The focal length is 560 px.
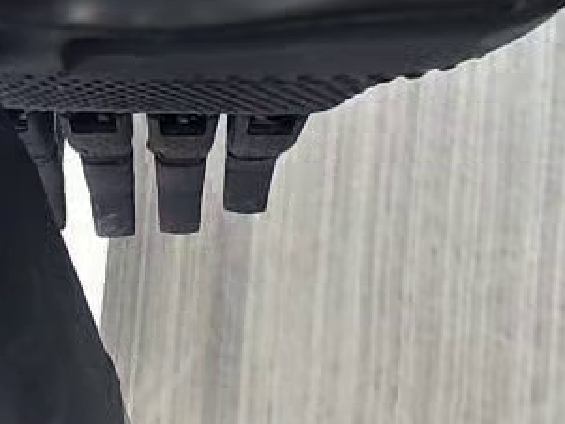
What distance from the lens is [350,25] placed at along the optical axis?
6.5 cm

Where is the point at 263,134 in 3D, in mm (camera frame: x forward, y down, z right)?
(135, -19, -5)

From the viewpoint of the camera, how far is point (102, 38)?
59 mm

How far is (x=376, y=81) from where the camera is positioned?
3.44 inches

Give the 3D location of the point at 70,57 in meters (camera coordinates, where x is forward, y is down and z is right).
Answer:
(0.063, -0.018, -0.025)

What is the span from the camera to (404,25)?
0.067 metres

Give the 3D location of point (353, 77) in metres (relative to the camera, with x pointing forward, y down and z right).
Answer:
(0.083, -0.019, 0.010)

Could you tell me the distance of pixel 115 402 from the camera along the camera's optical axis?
0.083 meters

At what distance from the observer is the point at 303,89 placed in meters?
0.088

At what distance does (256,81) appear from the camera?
3.29 inches

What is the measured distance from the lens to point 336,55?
73 millimetres

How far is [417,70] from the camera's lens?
80 mm
